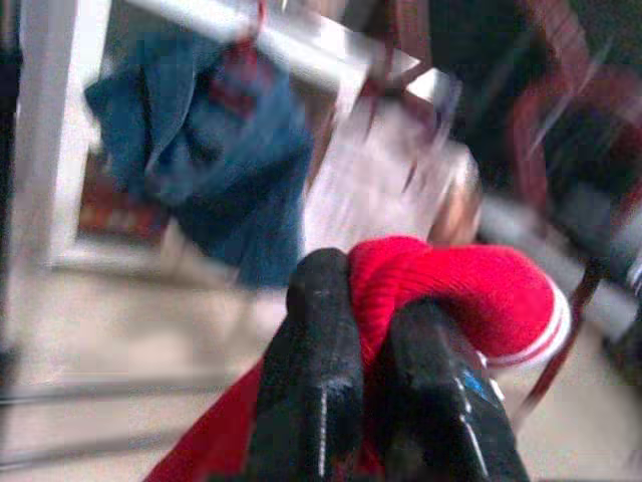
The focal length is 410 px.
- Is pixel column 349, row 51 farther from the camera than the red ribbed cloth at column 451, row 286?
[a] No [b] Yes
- [b] Yes
